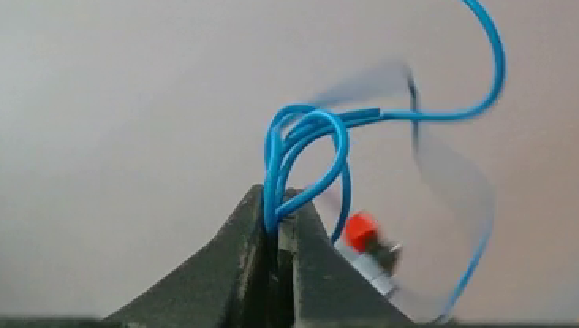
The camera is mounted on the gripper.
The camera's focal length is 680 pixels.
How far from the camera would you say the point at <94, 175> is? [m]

0.783 m

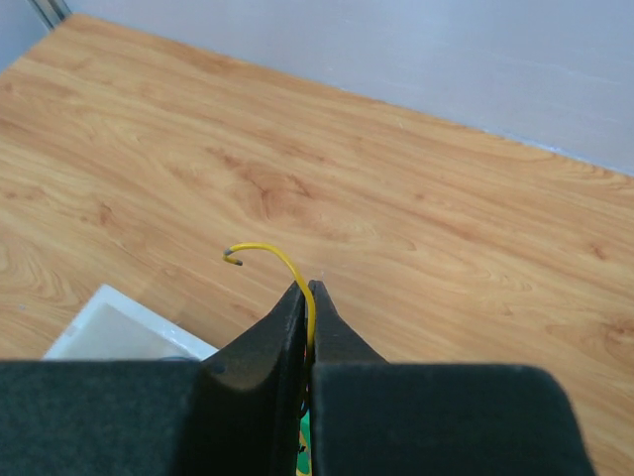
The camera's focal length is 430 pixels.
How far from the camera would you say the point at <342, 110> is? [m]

0.447 m

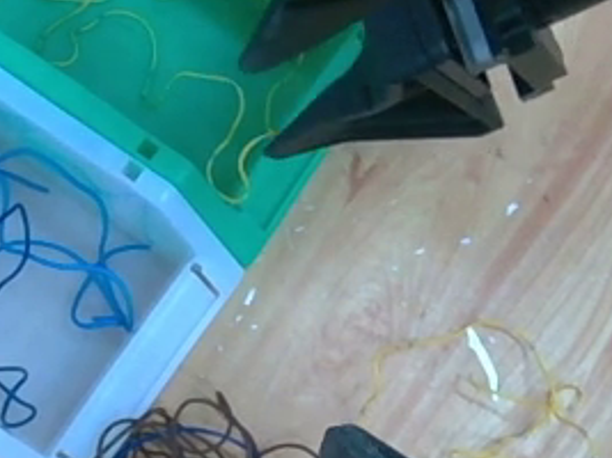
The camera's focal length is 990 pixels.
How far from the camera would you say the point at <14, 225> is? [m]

0.429 m

